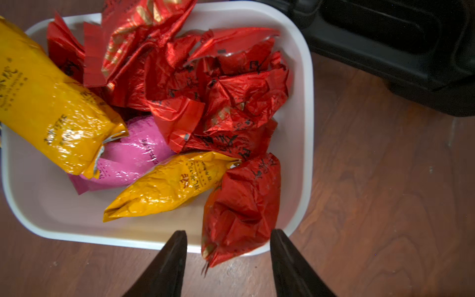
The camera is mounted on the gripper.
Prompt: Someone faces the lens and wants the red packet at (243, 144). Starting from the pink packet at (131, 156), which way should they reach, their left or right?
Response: left

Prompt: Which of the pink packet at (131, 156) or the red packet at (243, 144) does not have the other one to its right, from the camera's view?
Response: the red packet

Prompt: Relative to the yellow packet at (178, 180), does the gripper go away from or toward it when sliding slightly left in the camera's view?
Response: toward

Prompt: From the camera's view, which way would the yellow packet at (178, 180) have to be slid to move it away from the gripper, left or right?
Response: left

